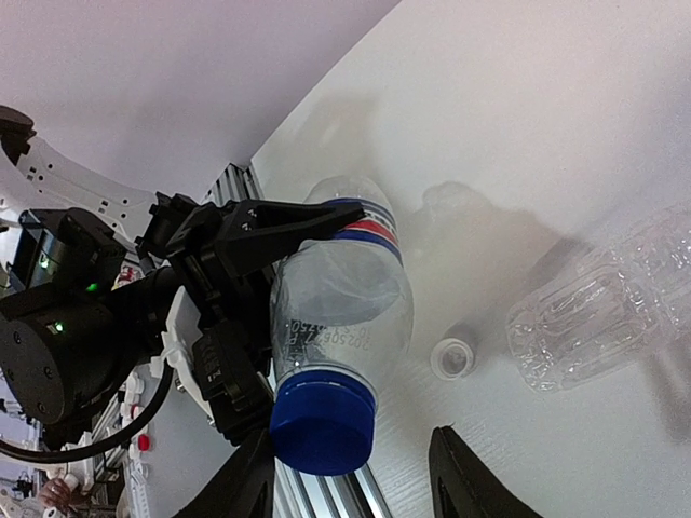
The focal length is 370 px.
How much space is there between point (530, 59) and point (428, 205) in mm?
197

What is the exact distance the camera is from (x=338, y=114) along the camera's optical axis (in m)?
0.499

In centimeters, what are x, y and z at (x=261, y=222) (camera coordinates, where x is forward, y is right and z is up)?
(21.3, -5.0, 2.1)

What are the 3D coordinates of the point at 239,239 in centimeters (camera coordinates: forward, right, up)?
(17.8, -5.4, 0.9)

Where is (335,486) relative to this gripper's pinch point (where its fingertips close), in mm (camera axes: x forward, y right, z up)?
(203, -12, -159)

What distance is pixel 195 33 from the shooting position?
49.4 centimetres

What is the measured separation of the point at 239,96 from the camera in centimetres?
60.6

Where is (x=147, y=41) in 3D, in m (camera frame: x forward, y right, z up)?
(0.467, -0.325, 0.352)

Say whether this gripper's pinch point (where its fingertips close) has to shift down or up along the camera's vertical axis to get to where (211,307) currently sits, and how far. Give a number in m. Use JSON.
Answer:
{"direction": "up", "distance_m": 0.026}

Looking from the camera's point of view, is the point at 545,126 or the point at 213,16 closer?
the point at 545,126

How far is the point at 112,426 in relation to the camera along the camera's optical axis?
0.686 metres

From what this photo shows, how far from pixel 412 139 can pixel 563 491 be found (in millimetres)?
358

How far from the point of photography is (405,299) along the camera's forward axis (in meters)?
0.162

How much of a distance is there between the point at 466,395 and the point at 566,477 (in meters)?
0.099

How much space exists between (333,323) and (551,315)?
0.178m

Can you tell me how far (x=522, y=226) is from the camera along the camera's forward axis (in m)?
0.273

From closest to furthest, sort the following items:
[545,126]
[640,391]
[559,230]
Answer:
[640,391], [559,230], [545,126]

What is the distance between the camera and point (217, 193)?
0.683 metres

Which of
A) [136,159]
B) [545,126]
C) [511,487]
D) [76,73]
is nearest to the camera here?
[511,487]

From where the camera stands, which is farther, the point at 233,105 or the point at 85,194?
the point at 233,105

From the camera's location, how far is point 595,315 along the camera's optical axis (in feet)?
0.688

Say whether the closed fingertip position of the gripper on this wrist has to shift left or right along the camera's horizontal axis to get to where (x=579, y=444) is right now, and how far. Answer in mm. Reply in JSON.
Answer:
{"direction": "right", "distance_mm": 152}

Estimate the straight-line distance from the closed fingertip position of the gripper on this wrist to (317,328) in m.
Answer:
0.053

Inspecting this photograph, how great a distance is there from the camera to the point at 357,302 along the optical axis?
0.148 meters

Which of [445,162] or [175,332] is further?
[445,162]

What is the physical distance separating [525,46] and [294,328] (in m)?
0.382

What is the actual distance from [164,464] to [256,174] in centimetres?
52.1
